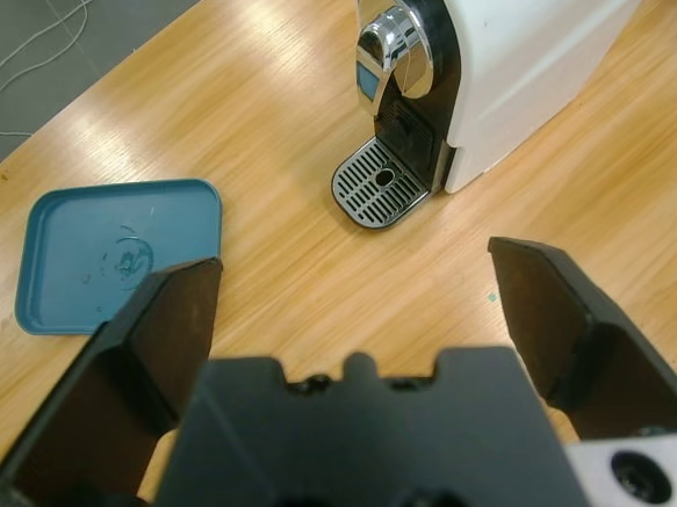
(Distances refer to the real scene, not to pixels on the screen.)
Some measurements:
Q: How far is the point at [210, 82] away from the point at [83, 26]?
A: 66.7 inches
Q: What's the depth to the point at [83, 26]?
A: 62.9 inches
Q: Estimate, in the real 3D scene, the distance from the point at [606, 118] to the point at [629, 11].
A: 4.9 inches
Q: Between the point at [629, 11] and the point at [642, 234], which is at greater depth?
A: the point at [642, 234]
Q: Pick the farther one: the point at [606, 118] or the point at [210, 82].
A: the point at [210, 82]
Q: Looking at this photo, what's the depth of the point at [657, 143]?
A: 13.5 inches
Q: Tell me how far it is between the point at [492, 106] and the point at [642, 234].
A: 8.8 inches
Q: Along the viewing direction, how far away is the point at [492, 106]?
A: 9.4 inches
